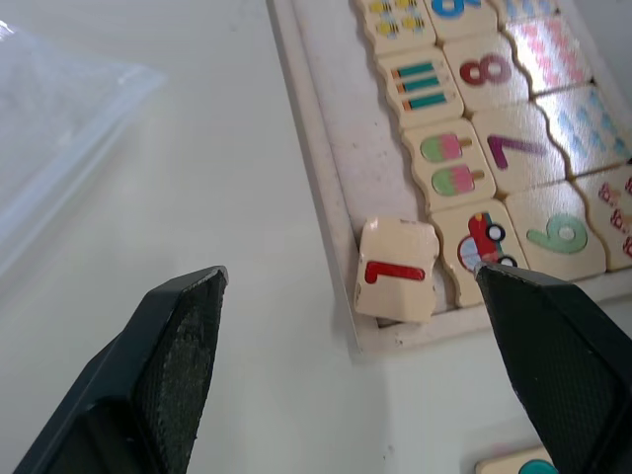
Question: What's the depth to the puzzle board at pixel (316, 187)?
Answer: roughly 15.1 cm

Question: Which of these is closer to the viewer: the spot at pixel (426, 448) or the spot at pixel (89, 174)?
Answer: the spot at pixel (426, 448)

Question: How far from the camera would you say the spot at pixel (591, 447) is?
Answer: roughly 6.3 cm

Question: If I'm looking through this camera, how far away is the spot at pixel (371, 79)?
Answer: roughly 16.3 cm

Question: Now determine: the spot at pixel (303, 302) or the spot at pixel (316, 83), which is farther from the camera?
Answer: the spot at pixel (316, 83)

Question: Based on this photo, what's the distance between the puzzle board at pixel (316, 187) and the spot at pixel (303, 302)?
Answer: roughly 4.5 cm

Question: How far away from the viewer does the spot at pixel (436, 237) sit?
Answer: roughly 13.9 cm

